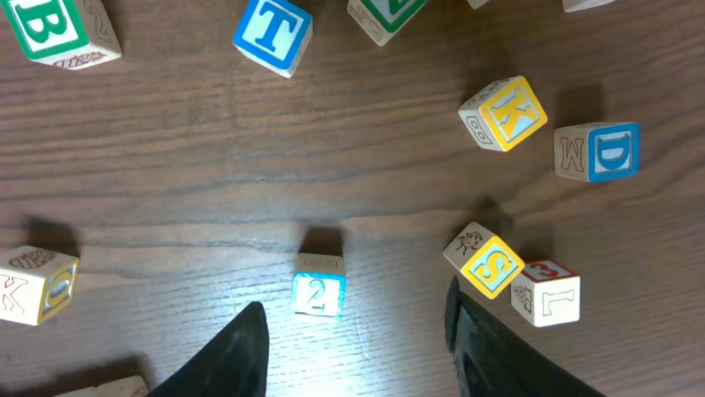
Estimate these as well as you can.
Scanning the photo from top to bottom, which of the yellow-faced cube seen at 38,270 or the blue-framed cube seen at 596,148 would you reach first?
A. the yellow-faced cube B. the blue-framed cube
B
Would the blue-framed cube seen at 596,148 mostly fit inside a crop of the image's right half?
A. no B. yes
B
In the camera image, which way does the gripper travel when it goes straight from the blue-framed cube seen at 596,148 over to the green-lettered cube seen at 62,28: right or left?
A. left B. right
A
If grasping right here misses the green-lettered cube seen at 62,28, should the retry be further to the left or right in the camera view?
A. right B. left
B
Bucketing x into two bins where bin 0 is the left half, which does the yellow-faced cube seen at 38,270 fall in, column 1 or column 0?
A. column 0 B. column 1
A
